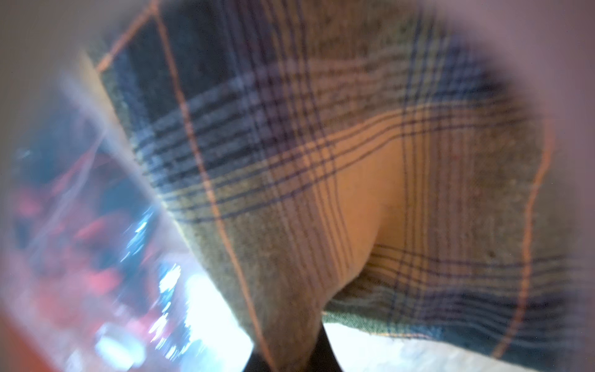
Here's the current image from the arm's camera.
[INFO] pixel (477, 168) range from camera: 3 inches
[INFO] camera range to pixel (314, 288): 3 inches
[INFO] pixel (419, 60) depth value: 3 inches
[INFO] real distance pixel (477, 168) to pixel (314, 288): 3 inches
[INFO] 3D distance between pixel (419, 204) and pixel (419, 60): 2 inches
